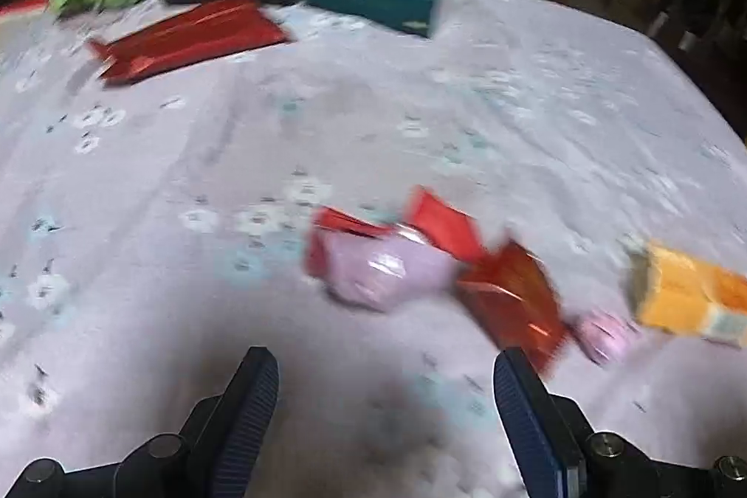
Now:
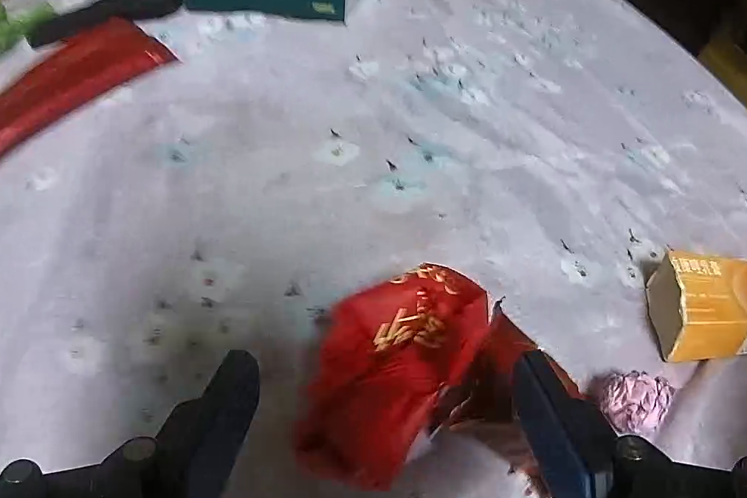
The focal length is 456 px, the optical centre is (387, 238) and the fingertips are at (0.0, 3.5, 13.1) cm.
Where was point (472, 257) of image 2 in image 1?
[498, 215]
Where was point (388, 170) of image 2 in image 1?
[446, 148]
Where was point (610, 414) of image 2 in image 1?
[584, 334]
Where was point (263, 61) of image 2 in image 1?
[361, 55]
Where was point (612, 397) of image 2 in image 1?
[588, 322]
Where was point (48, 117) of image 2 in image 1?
[184, 58]
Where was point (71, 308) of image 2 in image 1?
[191, 188]
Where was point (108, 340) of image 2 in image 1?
[220, 213]
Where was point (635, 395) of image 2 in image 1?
[606, 327]
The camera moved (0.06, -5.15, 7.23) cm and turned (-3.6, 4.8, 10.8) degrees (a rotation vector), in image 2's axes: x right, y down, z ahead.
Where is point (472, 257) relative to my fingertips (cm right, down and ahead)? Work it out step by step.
In image 1: (498, 215)
Lens distortion: small
With the camera's turn undone = (498, 215) rotated by (3.6, -4.8, -10.8) degrees = (450, 170)
Parallax in y = 170 - 257 = -87 px
Pixels from centre = 170 - 238 = -68 px
Depth = (focal length * move down - pixels from centre * move ahead) / parallax = (456 * (-5.15) - (-68) * 7.23) / (-87) = (-2348.4 - (-491.64)) / (-87) = -1856.76 / (-87) = 21.3 cm
Right of the camera = (x - centre x) * depth / focal length = (472 - 387) * 21.3 / 456 = 4.0 cm
Down from the camera = (y - centre y) * depth / focal length = (257 - 238) * 21.3 / 456 = 0.9 cm
Offset = (right, down, depth) - fingertips = (4.0, 0.9, 21.3) - (0.0, 3.5, 13.1) = (4.0, -2.6, 8.2) cm
Is that point where the fingertips would close? no
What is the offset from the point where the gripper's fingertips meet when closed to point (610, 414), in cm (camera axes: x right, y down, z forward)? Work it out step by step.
In image 1: (584, 334)
Lens distortion: too large to triangulate
Estimated depth ~ 15.6 cm
Right of the camera ~ 8.9 cm
Down from the camera ~ 7.0 cm
Offset = (right, down, depth) - fingertips = (8.9, 7.0, 15.6) - (0.0, 3.5, 13.1) = (8.9, 3.5, 2.5) cm
Is that point where the fingertips would close? no
